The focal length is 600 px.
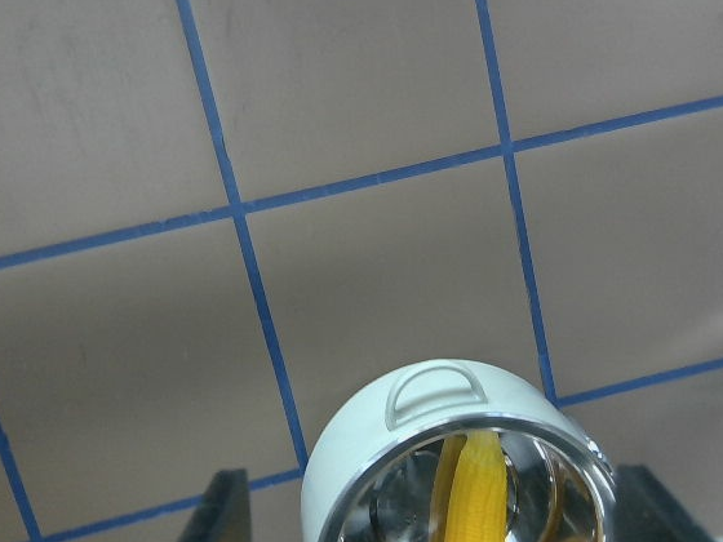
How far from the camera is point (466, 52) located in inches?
19.64

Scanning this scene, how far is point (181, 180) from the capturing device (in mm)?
492

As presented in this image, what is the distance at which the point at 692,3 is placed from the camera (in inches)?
20.12

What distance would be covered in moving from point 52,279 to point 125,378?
101mm

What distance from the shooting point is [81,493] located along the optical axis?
0.52 metres

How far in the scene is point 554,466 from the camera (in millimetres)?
485

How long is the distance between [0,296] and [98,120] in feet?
0.53

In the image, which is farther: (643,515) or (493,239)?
(493,239)

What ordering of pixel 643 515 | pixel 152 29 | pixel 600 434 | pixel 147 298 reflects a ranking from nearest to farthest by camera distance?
1. pixel 643 515
2. pixel 152 29
3. pixel 147 298
4. pixel 600 434

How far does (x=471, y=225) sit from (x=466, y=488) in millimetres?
220

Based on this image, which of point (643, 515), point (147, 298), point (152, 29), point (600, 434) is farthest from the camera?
point (600, 434)

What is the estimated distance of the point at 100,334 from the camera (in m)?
0.50

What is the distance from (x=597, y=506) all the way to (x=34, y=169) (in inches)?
20.01

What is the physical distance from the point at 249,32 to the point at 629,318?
0.42 meters

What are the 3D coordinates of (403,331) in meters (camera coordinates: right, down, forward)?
(0.037, 0.053, 0.531)

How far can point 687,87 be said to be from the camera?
52.3cm

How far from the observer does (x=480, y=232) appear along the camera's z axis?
1.722 ft

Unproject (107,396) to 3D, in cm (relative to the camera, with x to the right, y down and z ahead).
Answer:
(-21.4, 10.6, 51.3)

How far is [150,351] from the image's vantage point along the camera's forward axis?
1.675ft

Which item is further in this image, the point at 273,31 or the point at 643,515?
the point at 273,31

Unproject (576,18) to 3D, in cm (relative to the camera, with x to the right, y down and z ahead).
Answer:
(18.5, -21.7, 50.3)

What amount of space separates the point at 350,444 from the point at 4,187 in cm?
33.6

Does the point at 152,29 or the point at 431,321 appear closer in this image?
the point at 152,29
